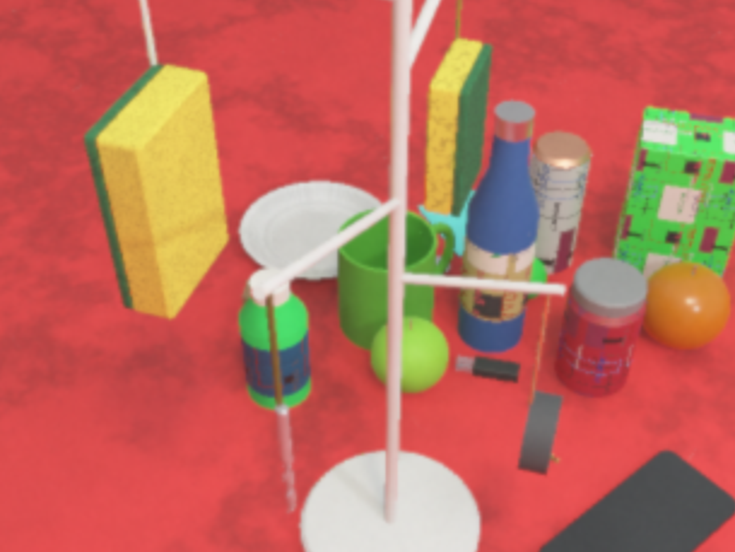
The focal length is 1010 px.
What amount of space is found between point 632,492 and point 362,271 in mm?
280

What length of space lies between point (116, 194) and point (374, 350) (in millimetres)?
366

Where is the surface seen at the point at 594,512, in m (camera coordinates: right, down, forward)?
(0.173, 0.181, 0.753)

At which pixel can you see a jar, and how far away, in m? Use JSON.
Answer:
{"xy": [601, 326], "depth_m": 0.789}

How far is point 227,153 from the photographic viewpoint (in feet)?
3.678

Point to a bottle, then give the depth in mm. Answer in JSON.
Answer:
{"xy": [287, 343], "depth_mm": 796}

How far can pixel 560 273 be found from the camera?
3.187ft

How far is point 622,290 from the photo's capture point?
78.9 centimetres

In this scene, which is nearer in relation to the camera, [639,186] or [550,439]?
[550,439]

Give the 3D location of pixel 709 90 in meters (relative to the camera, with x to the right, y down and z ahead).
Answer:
(0.419, -0.227, 1.224)

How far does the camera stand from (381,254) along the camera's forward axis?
0.924m

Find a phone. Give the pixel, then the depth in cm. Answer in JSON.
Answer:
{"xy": [637, 536], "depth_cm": 73.6}

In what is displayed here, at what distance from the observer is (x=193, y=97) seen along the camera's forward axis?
527mm

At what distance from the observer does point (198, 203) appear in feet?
1.834

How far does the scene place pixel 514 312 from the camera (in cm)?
86.3

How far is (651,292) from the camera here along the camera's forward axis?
0.867 metres

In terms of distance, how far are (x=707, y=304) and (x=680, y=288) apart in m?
0.026

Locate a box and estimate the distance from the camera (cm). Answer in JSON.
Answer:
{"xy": [685, 191], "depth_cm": 85.6}

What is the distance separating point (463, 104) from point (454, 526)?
0.327m
